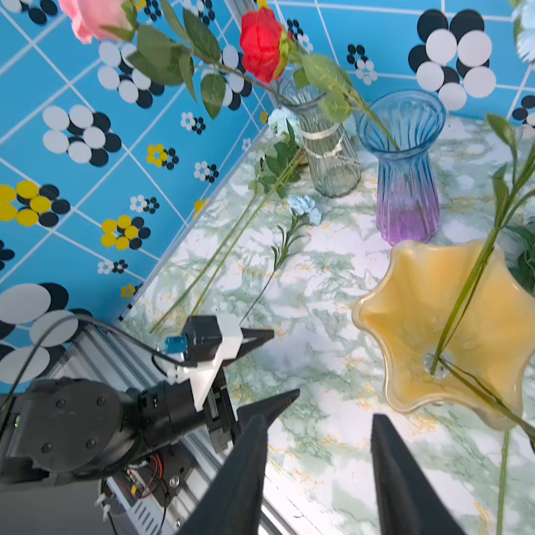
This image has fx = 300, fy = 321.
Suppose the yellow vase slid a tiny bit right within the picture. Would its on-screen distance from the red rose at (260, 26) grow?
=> Yes.
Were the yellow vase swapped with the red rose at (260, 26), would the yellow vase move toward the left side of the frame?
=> Yes.
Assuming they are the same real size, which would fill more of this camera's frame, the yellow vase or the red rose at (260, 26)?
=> The yellow vase.
